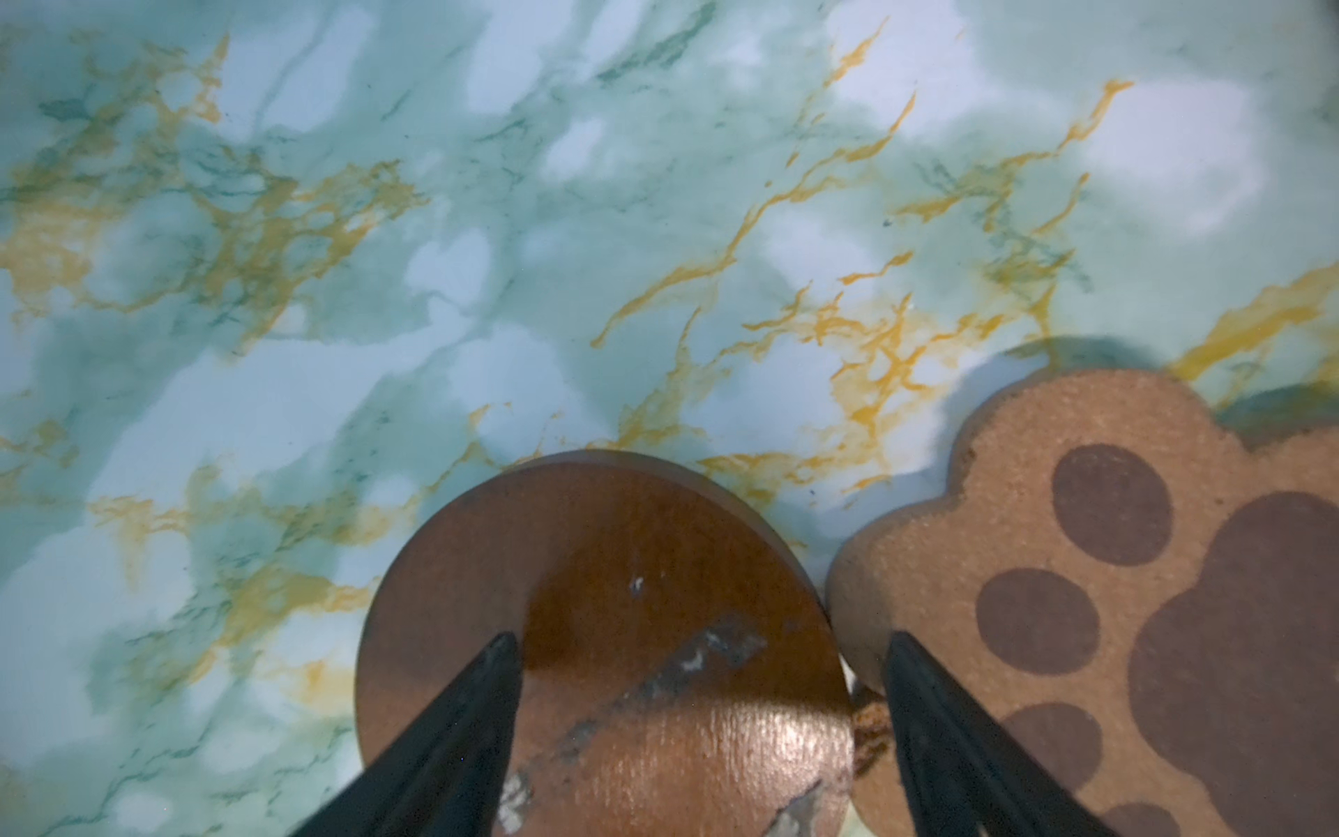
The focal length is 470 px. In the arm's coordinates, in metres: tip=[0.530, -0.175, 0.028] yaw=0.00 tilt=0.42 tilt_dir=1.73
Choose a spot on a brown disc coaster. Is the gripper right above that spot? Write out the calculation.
Brown disc coaster: pixel (638, 564)
Going straight down, the gripper lands at: (692, 652)
Gap right in the picture ≈ -0.011 m
Gap up in the picture ≈ 0.017 m
Picture right, in the arm's axes = (cos(yaw), sin(yaw)) = (cos(0.00), sin(0.00)) = (1.000, 0.000)
Picture up, in the arm's axes = (-sin(yaw), cos(yaw)) = (0.000, 1.000)
Move = gap right × picture right + gap up × picture up = -0.011 × (1.000, 0.000) + 0.017 × (0.000, 1.000) = (-0.011, 0.017) m
New position = tip + move = (0.530, -0.175) + (-0.011, 0.017) = (0.519, -0.158) m
Length of the move = √((-0.011)² + 0.017²) = 0.02025 m
Lined up (within 0.02 m)? 0.02025 ≥ 0.02, so no
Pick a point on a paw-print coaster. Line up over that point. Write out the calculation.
Paw-print coaster: pixel (1086, 579)
Going straight down, the gripper lands at: (692, 652)
Gap right in the picture ≈ 0.079 m
Gap up in the picture ≈ 0.015 m
Picture right, in the arm's axes = (cos(yaw), sin(yaw)) = (cos(0.00), sin(0.00)) = (1.000, 0.000)
Picture up, in the arm's axes = (-sin(yaw), cos(yaw)) = (0.000, 1.000)
Move = gap right × picture right + gap up × picture up = 0.079 × (1.000, 0.000) + 0.015 × (0.000, 1.000) = (0.079, 0.015) m
New position = tip + move = (0.530, -0.175) + (0.079, 0.015) = (0.609, -0.160) m
Length of the move = √(0.079² + 0.015²) = 0.080 m
Lined up before moving (within 0.02 m)? 0.080 ≥ 0.02, so no
